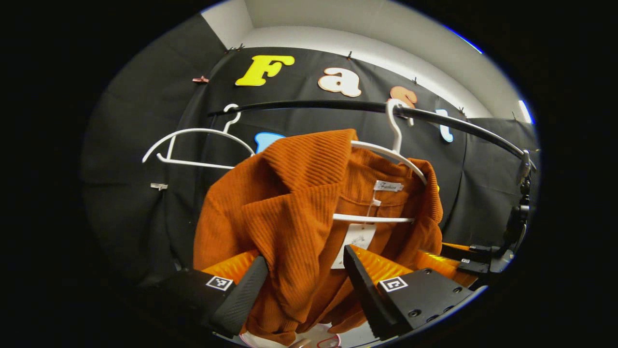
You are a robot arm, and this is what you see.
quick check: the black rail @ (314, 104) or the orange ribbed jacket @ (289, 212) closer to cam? The orange ribbed jacket
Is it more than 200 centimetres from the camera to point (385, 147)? Nope
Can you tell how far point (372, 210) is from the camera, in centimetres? About 19.0 centimetres
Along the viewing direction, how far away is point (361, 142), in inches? About 6.0 inches
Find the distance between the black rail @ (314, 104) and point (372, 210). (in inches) About 8.2 inches
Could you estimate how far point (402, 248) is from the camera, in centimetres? About 19.0 centimetres
